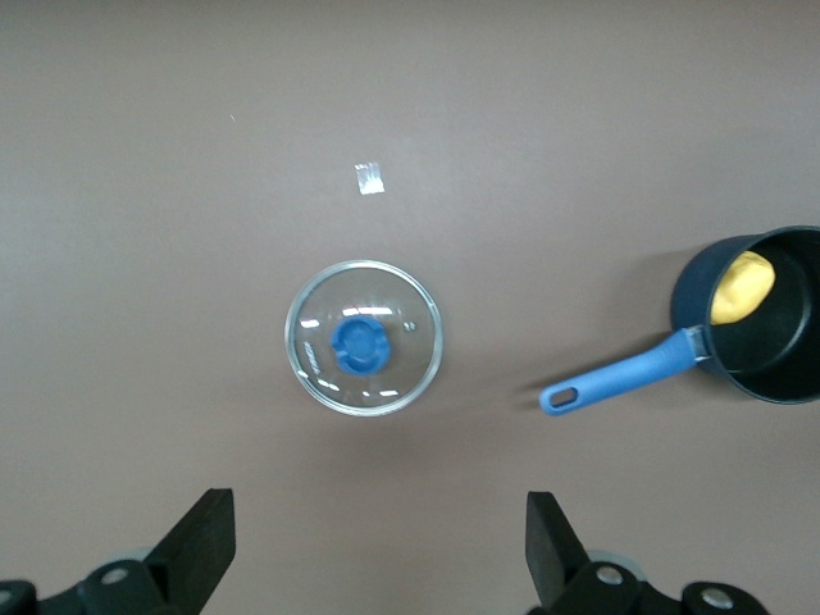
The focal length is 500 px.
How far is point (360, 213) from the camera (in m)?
0.535
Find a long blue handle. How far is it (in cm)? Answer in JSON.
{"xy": [673, 355], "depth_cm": 46.4}
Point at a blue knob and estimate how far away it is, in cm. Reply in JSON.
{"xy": [360, 342], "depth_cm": 49.4}
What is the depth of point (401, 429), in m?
0.561
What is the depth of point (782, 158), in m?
0.527
